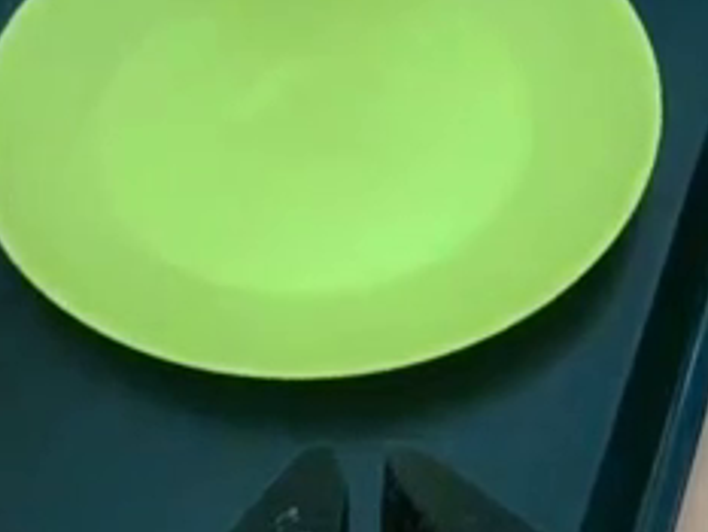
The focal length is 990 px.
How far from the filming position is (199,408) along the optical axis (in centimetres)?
31.0

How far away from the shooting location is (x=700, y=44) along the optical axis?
0.397m

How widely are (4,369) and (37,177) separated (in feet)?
0.237

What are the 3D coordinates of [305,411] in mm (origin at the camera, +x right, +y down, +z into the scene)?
(-16, 46, 308)

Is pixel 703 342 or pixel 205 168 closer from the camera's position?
pixel 703 342

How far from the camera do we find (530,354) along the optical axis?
0.317 metres

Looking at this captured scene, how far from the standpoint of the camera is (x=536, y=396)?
309 mm

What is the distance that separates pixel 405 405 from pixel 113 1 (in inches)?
8.28

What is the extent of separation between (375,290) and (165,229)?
0.078m

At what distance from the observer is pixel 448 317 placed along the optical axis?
0.312 meters

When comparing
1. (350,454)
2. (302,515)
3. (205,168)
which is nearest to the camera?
(302,515)

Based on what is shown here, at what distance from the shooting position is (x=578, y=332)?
0.321 meters

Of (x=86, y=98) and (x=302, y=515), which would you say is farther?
(x=86, y=98)

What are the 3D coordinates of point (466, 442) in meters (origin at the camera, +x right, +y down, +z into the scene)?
(0.034, 0.054, 0.300)

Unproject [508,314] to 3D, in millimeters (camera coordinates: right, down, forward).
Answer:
(47, 16, 309)

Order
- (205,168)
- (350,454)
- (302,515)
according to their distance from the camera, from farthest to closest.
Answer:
(205,168), (350,454), (302,515)

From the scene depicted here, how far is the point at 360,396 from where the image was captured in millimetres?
311

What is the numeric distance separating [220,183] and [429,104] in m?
0.084

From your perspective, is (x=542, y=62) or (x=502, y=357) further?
(x=542, y=62)

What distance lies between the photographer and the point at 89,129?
14.48 inches

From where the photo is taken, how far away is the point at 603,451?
0.297 metres

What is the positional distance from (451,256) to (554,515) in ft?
0.299

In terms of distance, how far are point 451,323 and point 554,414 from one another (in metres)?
0.042
